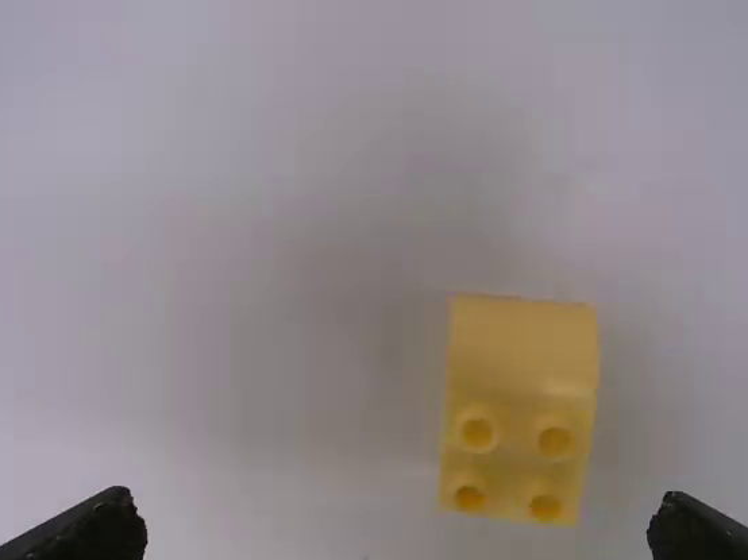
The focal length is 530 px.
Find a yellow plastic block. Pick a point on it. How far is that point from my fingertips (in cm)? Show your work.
Where the fingertips would meet: pixel (394, 520), depth ≈ 9.5 cm
Yellow plastic block: pixel (523, 358), depth ≈ 10.4 cm
Ahead = object depth - fingertip depth = 10.4 - 9.5 = 0.9 cm
Right of the fingertips ≈ 2.5 cm
Down from the fingertips ≈ -2.9 cm
Straight-line distance = sqrt(ahead^2 + right^2 + down^2) = sqrt(0.9^2 + 2.5^2 + (-2.9)^2) = 3.9 cm
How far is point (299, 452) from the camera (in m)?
0.146
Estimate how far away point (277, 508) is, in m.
0.153
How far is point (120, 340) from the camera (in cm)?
14.4
